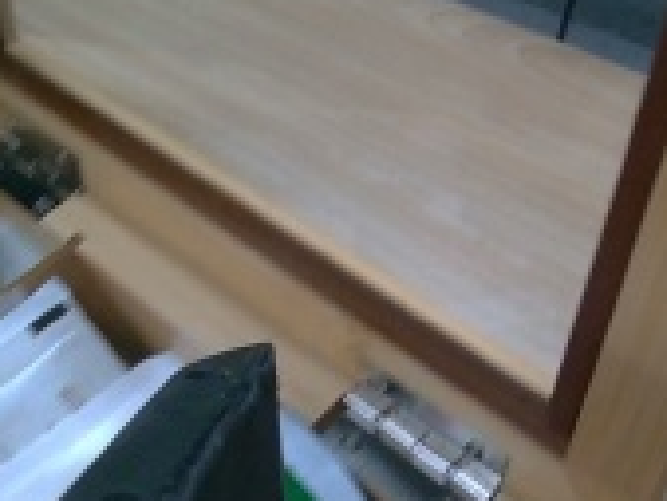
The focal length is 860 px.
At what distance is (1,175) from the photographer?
9.65 inches

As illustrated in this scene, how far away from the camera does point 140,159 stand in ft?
0.701

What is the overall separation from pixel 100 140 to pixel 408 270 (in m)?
0.113

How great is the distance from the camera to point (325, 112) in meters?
0.357

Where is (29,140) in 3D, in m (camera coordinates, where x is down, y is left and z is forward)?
(-0.028, 0.078, 0.244)

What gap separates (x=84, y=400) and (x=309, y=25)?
23.1cm

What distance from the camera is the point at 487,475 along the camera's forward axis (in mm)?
157

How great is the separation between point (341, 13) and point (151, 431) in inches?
13.50

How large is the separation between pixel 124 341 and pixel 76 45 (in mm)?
227

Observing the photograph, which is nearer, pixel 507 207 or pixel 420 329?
pixel 420 329

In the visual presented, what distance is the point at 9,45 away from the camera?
0.249 m

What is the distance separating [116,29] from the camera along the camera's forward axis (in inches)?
16.46

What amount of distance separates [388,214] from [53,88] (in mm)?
121

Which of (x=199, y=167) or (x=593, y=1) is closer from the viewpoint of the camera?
(x=199, y=167)

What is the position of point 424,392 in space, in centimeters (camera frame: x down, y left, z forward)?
(2.8, -1.8, 16.4)

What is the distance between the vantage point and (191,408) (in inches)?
3.37

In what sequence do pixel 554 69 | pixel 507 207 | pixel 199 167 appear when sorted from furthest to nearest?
pixel 554 69
pixel 507 207
pixel 199 167

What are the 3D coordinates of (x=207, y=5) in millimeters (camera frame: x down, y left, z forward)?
(-111, 55, 421)

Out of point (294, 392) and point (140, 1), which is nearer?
point (294, 392)

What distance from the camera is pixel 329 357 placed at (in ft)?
0.593

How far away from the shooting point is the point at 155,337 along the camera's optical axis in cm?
21.5

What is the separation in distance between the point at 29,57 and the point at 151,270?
2.93 inches

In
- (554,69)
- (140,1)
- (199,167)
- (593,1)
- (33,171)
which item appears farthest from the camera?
(593,1)
